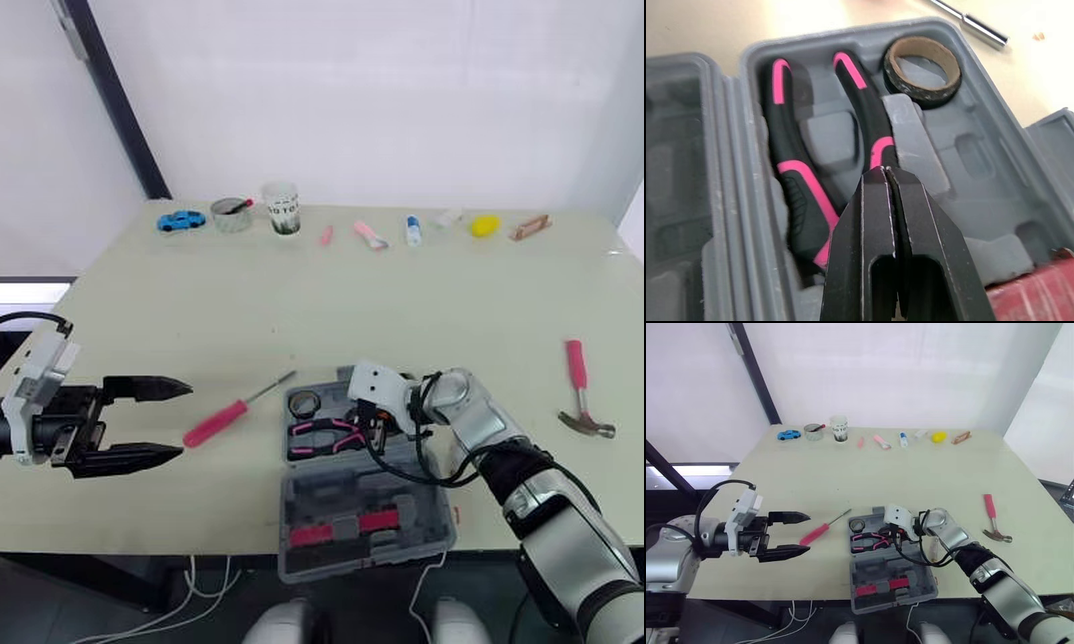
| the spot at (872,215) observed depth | 2.6 in |
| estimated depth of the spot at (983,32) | 6.7 in |
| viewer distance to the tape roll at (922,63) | 5.7 in |
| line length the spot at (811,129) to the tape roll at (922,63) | 2.9 in |
